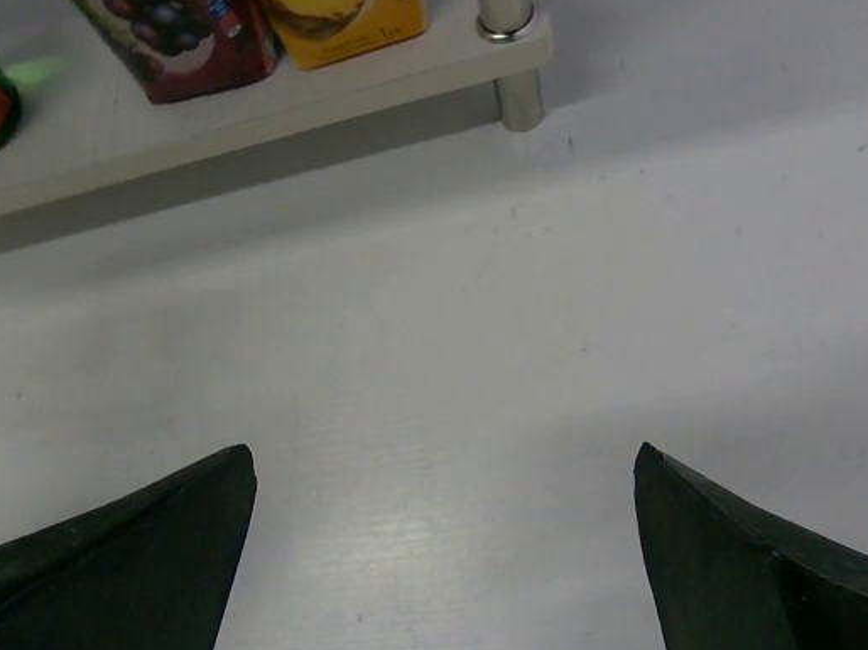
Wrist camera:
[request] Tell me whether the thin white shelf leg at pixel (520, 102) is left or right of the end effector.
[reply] right
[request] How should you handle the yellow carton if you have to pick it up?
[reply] Grip it gently by its sides and keep it level, so you don't crush it or knock the carton beside it.
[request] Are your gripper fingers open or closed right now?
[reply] Open, with nothing between them
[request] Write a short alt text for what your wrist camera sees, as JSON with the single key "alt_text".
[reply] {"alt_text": "Two fruit-decorated cartons on a low pale shelf, above a bare light surface with two dark gripper fingers at the bottom"}
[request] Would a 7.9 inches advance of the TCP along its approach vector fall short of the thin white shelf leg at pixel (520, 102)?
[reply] yes
